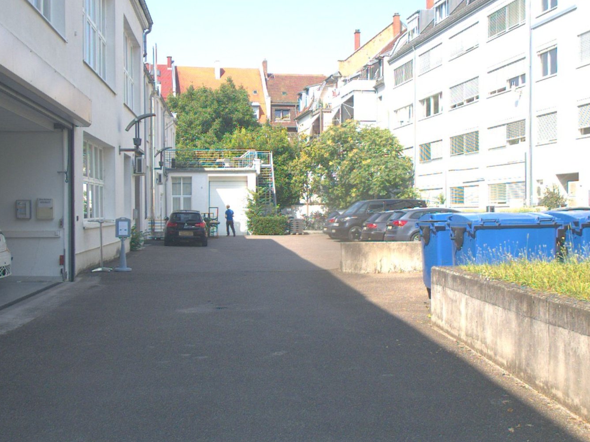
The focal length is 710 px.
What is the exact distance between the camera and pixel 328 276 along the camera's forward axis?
50.9 ft

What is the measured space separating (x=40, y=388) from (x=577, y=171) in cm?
3309

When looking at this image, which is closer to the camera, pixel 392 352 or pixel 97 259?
pixel 392 352

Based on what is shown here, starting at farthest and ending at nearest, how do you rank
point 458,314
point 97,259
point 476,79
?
point 476,79
point 97,259
point 458,314

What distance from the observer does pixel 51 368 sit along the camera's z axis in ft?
23.1

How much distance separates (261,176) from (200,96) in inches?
969

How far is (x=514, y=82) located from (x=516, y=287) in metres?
33.0

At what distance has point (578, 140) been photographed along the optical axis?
1298 inches

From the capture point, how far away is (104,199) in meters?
20.6

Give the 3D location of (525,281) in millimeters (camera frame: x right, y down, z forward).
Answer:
(2216, 557, 6964)

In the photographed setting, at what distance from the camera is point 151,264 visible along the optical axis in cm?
1945

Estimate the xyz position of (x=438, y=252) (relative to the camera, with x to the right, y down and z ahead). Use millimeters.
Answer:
(2205, 470, 11107)

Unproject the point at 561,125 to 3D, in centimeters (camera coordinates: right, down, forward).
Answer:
(1258, -430, 3428)

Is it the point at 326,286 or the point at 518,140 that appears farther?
the point at 518,140

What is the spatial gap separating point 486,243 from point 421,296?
310 centimetres

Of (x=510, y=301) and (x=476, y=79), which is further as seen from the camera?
(x=476, y=79)

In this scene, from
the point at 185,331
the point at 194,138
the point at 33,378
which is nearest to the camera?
the point at 33,378

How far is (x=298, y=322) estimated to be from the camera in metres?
9.66

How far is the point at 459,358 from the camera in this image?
7.28 m

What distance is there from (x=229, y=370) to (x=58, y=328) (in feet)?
12.1

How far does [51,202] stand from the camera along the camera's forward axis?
583 inches

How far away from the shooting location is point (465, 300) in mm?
7993

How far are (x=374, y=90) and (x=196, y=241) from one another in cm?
3453
